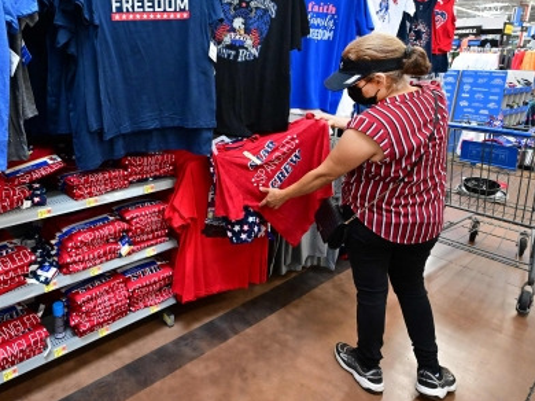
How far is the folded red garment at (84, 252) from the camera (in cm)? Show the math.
Opposite edges: (57, 259), (119, 249)
Real size ≈ 33.9 cm
Size in the image = √((119 − 57)² + (259 − 249)²) = 63 px
Focal length ≈ 410 px
Distance = focal length × real size / size in the image = 410 × 33.9 / 63 = 220.6 cm
